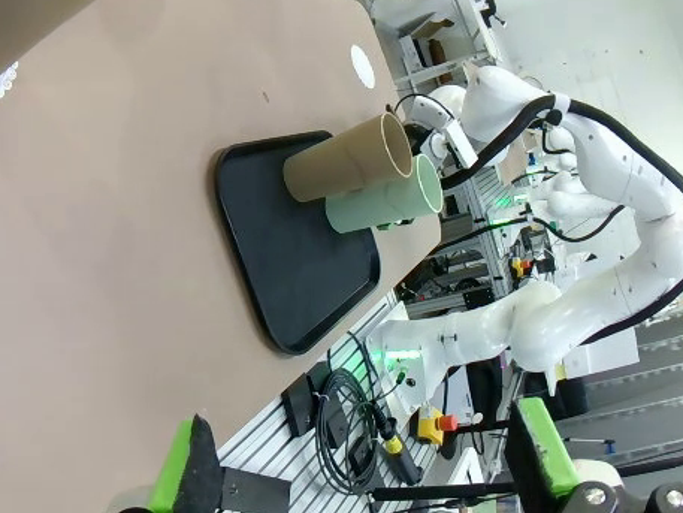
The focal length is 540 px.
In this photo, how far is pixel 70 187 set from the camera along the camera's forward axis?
428 mm

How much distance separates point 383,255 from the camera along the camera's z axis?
3.115 feet

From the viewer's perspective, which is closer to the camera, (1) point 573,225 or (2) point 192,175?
(2) point 192,175

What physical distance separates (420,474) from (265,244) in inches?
30.58

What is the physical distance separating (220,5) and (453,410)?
1325 millimetres

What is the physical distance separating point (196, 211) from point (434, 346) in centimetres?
70.2

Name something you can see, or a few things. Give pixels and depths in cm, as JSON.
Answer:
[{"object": "table", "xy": [76, 269], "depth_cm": 41.8}]

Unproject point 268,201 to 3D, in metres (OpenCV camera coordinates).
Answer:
(-0.093, -0.070, 0.680)

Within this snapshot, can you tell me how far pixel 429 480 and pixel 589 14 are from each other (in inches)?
182.12

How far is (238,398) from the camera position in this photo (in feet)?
1.818

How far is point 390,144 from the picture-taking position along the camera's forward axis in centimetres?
70.0

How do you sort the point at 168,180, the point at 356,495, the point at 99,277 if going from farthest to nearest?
the point at 356,495 → the point at 168,180 → the point at 99,277

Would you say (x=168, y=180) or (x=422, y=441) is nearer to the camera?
(x=168, y=180)

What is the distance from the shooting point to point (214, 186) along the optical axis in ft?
1.956

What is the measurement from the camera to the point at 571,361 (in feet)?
7.808

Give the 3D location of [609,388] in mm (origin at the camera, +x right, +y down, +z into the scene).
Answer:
(2420, 1181, 4386)

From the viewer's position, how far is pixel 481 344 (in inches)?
42.54

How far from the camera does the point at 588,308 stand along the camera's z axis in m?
0.918
